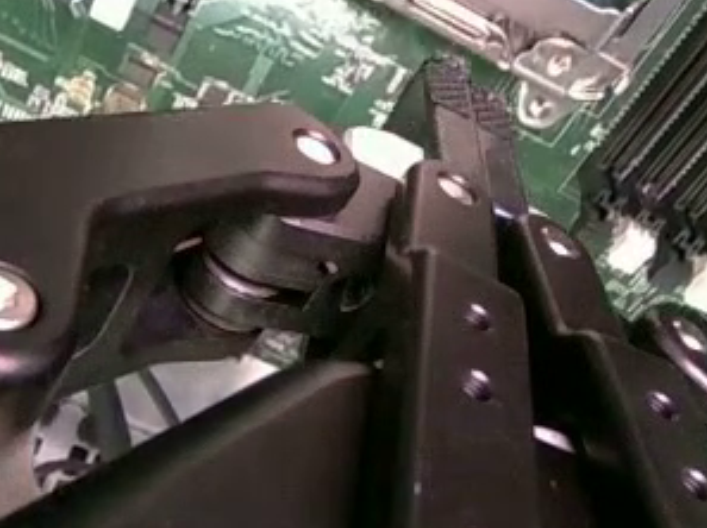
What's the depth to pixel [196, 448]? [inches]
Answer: 2.9 in.
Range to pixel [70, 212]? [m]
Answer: 0.083 m.
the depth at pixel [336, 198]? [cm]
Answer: 11.2 cm.
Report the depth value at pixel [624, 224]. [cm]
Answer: 19.6 cm.
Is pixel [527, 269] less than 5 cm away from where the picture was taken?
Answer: No.
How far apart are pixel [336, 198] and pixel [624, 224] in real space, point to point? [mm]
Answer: 103 mm.
